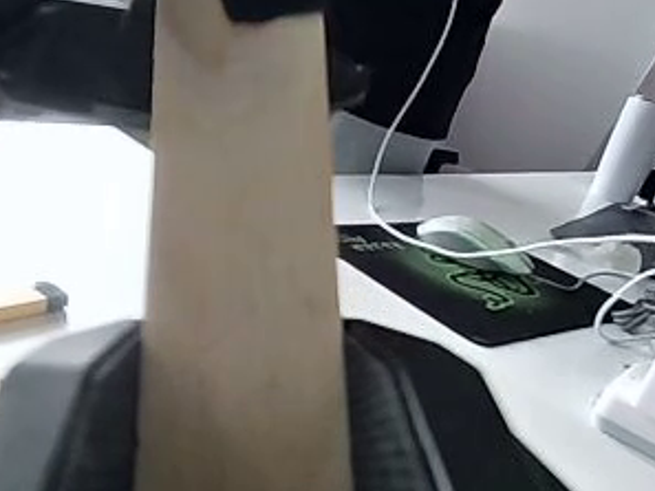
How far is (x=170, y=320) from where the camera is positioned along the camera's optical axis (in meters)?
0.089

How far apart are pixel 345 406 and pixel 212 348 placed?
1.9 cm

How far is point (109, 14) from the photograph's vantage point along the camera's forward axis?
13.7 centimetres

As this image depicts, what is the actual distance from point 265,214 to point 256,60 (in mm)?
30

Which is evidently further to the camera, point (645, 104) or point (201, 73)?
point (645, 104)

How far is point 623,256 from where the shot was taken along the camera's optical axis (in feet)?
2.711

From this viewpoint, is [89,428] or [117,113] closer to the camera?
[89,428]

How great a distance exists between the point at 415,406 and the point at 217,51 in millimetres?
71

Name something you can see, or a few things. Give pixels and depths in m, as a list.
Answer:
- wooden slat [245,199]: 0.100 m

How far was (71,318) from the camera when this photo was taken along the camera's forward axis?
15.71 inches

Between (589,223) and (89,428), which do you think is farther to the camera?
(589,223)

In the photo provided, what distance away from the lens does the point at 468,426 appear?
0.228 feet

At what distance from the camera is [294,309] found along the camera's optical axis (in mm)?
92

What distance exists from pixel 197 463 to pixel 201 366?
13mm

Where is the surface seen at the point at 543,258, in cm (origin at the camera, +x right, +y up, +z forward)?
(24.1, -1.8, 81.2)

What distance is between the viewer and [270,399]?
8.5 centimetres

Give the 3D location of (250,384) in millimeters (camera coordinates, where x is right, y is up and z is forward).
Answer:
(-10, -18, 86)

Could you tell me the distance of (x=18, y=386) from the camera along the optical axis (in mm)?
68
